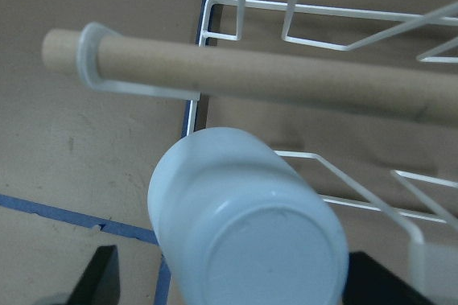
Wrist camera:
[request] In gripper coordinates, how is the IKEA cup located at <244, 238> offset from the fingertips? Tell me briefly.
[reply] About 1 millimeter right, 26 millimeters up and 43 millimeters back.
